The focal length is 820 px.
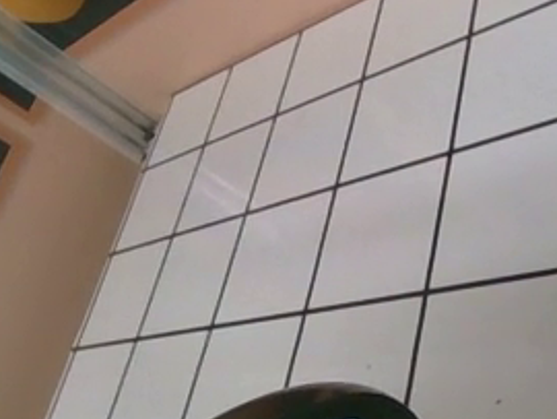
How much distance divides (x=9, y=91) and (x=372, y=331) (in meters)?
0.546

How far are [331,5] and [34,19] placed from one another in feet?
1.058

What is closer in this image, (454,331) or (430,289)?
(454,331)

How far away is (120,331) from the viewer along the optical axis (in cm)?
71.0

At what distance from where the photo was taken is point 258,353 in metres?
0.554

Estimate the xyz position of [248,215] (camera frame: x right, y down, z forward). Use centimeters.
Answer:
(-2.4, 0.5, 65.7)

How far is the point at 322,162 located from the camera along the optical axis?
2.037 ft

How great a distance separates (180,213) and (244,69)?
0.163 m

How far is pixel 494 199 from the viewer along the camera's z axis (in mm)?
471

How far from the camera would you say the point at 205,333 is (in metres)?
0.615

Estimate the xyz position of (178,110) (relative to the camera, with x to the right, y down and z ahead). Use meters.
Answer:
(-0.105, -0.104, 0.866)

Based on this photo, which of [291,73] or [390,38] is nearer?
[390,38]

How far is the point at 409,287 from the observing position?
483mm

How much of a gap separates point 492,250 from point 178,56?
0.482 meters

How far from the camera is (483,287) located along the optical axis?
0.442 metres

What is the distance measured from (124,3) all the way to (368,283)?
1.387 ft

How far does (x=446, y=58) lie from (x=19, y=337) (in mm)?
497

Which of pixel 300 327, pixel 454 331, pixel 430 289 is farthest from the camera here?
pixel 300 327

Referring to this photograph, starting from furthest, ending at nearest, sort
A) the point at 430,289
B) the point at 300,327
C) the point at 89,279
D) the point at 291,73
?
the point at 89,279
the point at 291,73
the point at 300,327
the point at 430,289

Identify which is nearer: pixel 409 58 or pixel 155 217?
pixel 409 58

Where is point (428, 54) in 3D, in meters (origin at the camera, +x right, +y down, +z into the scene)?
(0.109, -0.112, 0.592)

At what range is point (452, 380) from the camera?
425 millimetres

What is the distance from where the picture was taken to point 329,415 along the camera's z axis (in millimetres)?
112
